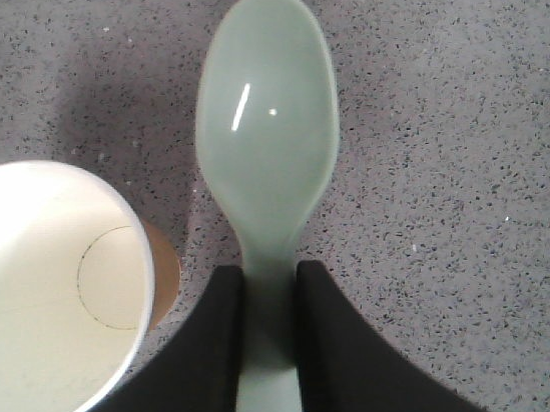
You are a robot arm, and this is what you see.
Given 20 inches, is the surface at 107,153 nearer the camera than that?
yes
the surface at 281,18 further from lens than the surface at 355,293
no
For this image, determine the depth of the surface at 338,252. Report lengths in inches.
roughly 11.5 inches
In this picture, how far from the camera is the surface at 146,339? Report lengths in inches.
roughly 11.3 inches
